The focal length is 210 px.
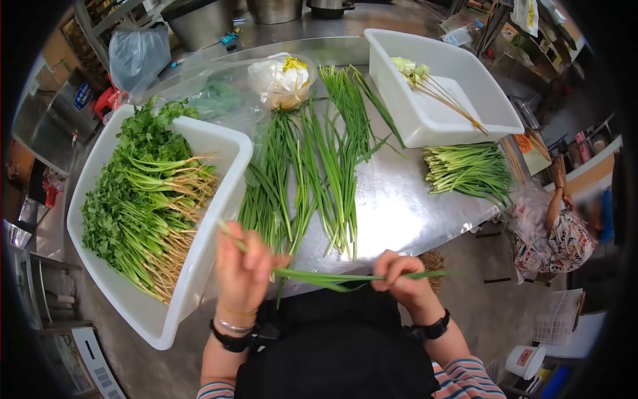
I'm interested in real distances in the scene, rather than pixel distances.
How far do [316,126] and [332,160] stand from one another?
0.100m

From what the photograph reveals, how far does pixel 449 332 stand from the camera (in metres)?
0.258

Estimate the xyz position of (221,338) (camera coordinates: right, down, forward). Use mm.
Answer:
(-145, 215, 237)

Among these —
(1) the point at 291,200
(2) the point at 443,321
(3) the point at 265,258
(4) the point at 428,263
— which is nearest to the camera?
(3) the point at 265,258

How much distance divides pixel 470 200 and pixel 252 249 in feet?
1.777

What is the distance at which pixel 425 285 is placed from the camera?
0.266m

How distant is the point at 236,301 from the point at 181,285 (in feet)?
0.267

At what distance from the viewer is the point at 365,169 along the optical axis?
0.454 metres

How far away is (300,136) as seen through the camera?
463mm

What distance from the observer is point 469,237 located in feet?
3.565

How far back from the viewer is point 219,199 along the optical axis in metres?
0.263

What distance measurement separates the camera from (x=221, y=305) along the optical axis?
9.28 inches

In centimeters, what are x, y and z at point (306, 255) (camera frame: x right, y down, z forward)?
(-1.8, 10.9, 38.7)

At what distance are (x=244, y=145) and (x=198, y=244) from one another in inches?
6.27

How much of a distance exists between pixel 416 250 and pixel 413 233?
40 millimetres

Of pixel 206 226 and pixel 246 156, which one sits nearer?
pixel 206 226

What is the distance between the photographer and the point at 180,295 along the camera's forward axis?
0.693 feet

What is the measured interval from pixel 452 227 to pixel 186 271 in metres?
0.544

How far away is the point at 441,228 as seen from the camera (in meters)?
0.414

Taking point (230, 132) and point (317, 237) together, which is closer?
point (230, 132)

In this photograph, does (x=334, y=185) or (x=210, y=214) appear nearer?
(x=210, y=214)

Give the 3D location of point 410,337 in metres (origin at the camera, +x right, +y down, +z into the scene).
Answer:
(0.164, 0.238, 0.266)

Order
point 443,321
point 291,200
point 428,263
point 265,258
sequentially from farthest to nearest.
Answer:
1. point 428,263
2. point 291,200
3. point 443,321
4. point 265,258
